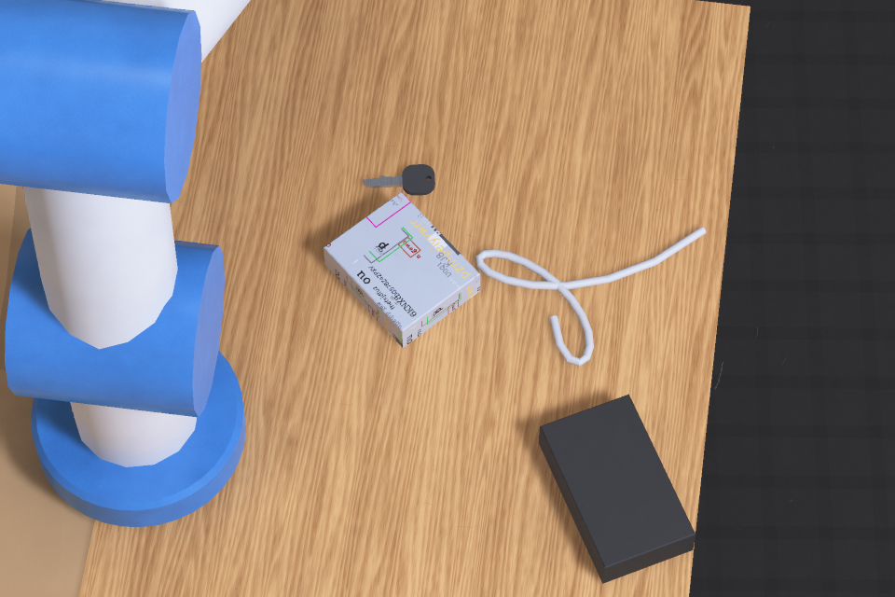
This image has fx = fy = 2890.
[INFO] the key at column 407, row 180 depth estimate: 2.05 metres
[INFO] point column 434, row 180/point column 849, row 69 farther from lens: point column 849, row 69
[INFO] the box at column 402, row 269 distance from lens: 1.99 metres
[INFO] point column 192, row 175 or point column 754, row 85 farther away: point column 754, row 85
[INFO] point column 510, row 29 or point column 716, row 479 in front: point column 510, row 29
[INFO] est. distance the box at column 402, row 269 to the key at column 407, row 180: 0.09 metres
